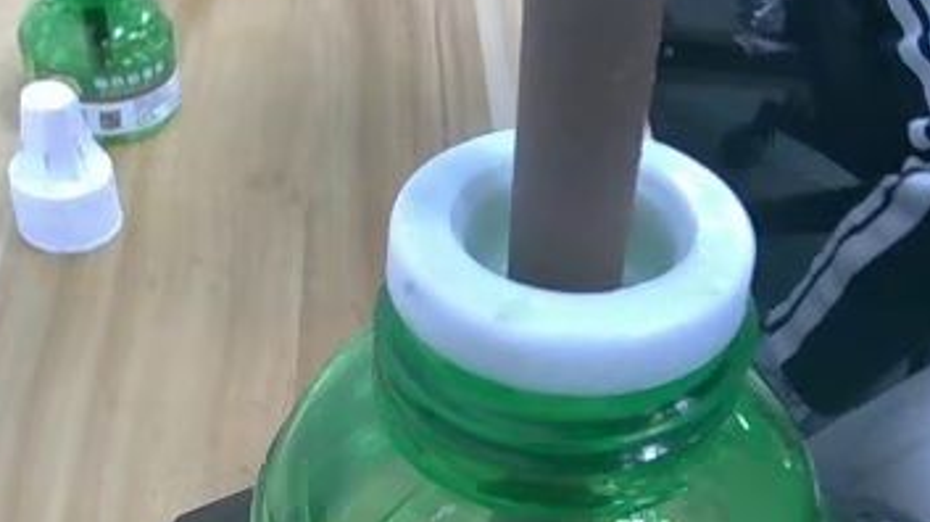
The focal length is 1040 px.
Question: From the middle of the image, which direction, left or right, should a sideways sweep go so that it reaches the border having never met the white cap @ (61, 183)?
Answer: right

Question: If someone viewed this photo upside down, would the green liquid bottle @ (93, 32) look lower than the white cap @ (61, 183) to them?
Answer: yes

